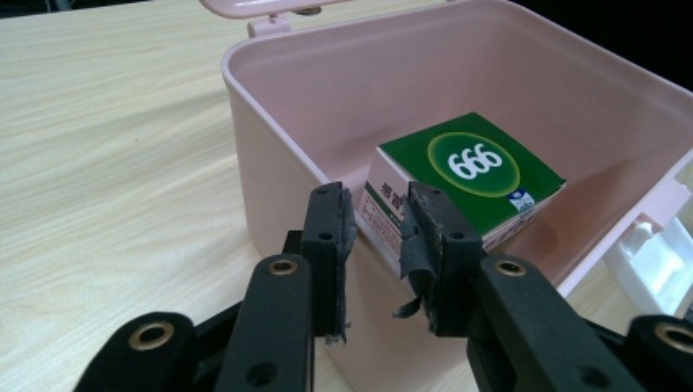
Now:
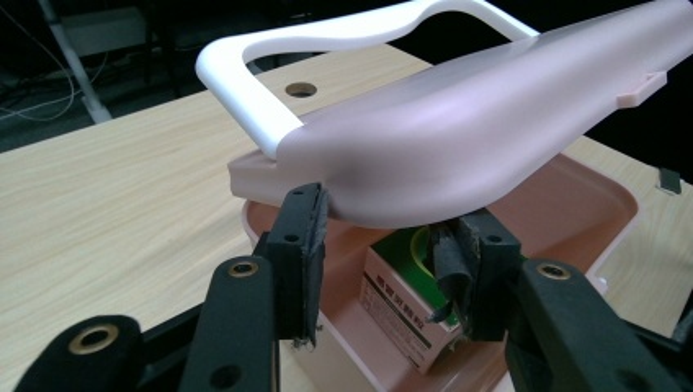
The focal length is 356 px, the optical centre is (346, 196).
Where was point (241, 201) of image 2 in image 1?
[224, 109]
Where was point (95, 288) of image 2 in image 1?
[39, 181]
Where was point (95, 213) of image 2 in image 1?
[48, 102]
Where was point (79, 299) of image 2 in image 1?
[16, 191]
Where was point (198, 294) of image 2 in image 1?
[165, 200]
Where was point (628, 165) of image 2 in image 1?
hidden
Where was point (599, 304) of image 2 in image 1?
on the gripper
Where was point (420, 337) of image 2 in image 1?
hidden
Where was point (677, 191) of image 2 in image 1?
out of view
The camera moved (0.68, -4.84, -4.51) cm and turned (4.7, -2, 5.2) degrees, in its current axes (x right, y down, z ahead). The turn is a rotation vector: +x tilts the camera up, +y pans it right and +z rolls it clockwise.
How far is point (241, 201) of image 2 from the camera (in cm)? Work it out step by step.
Same point in image 1: (224, 109)
Lens distortion: small
Without the rotation = (224, 109) rotated by (-4.7, 2, -5.2) degrees = (234, 151)
Shift in y = 151 - 201 = -50 px
Pixels from centre = 151 - 196 = -45 px
Depth = (focal length * move down - pixels from centre * move ahead) / shift = (356 * (-4.84) - (-45) * (-4.51)) / (-50) = (-1723.04 - 202.95) / (-50) = -1925.99 / (-50) = 38.5 cm
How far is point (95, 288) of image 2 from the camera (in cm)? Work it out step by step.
Same point in image 1: (39, 181)
Lens distortion: small
Without the rotation = (39, 181) rotated by (-4.7, 2, -5.2) degrees = (60, 237)
Shift in y = 237 - 288 = -51 px
Pixels from centre = 237 - 196 = 41 px
Depth = (focal length * move down - pixels from centre * move ahead) / shift = (356 * (-4.84) - 41 * (-4.51)) / (-51) = (-1723.04 - (-184.91)) / (-51) = -1538.13 / (-51) = 30.2 cm
